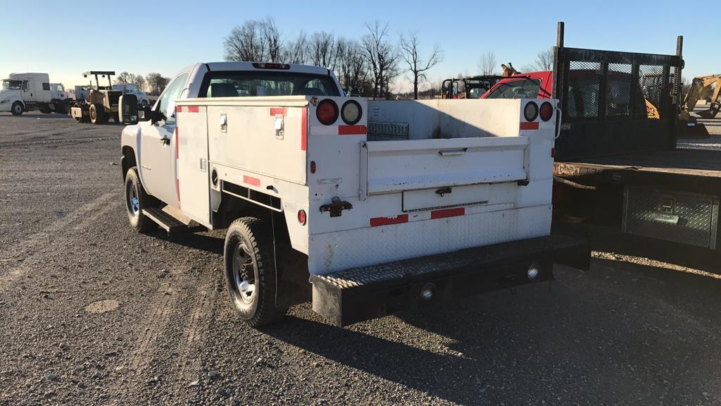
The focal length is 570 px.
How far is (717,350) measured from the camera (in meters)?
4.04

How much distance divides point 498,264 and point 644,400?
1165 millimetres

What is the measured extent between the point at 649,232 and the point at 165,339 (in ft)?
14.2

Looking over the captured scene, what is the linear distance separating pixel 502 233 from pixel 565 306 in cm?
115

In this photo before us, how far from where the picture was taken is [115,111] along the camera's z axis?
1426 inches

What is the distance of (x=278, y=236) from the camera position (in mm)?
4039

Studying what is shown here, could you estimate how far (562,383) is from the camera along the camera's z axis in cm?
358

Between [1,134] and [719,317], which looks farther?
[1,134]

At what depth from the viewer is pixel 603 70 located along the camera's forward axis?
22.0 feet

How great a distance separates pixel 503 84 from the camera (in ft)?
33.3

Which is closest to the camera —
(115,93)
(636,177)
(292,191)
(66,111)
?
(292,191)

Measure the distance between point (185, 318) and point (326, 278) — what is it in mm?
1739

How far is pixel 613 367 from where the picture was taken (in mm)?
3793

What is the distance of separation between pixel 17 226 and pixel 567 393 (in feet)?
24.3

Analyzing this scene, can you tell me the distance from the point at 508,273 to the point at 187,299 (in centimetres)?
283

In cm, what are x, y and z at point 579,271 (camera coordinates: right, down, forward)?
(226, 71, 589)

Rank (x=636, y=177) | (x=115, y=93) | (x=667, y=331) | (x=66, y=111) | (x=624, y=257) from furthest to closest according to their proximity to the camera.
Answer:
1. (x=66, y=111)
2. (x=115, y=93)
3. (x=624, y=257)
4. (x=636, y=177)
5. (x=667, y=331)

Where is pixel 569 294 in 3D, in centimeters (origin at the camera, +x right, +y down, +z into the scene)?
(191, 83, 523)

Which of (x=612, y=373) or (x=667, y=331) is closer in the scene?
(x=612, y=373)

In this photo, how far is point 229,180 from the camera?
175 inches

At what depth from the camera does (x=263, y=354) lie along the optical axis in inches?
157

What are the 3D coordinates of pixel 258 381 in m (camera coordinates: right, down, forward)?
(-0.65, 1.13, 3.62)

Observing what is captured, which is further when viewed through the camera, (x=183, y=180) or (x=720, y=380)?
(x=183, y=180)
